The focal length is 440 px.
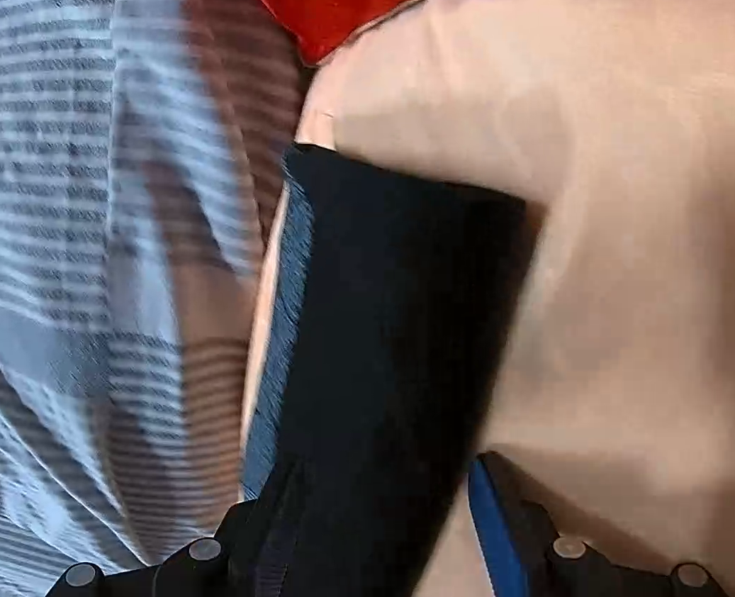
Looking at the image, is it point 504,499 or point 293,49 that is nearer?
point 504,499

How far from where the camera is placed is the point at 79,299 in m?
0.245

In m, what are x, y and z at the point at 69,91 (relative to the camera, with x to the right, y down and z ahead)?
(-0.178, -0.129, 0.194)

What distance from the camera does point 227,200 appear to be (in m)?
0.245

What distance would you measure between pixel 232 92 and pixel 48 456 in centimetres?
31.8

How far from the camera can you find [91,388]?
10.63 inches

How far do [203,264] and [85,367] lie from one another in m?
0.120

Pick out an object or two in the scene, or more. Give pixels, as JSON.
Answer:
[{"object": "pants", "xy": [396, 333]}]

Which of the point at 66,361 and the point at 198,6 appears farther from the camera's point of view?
the point at 66,361

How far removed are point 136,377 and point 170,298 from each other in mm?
72

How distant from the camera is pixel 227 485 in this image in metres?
0.366

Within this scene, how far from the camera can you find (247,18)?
0.207 m

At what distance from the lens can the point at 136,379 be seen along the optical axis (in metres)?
0.283

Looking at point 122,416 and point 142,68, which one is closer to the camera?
point 142,68

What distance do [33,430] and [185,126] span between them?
0.894 feet

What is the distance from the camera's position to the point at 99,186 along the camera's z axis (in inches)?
8.71

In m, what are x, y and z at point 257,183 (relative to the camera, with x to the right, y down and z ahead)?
(-0.066, -0.070, 0.250)

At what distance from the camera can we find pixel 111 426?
0.291 meters
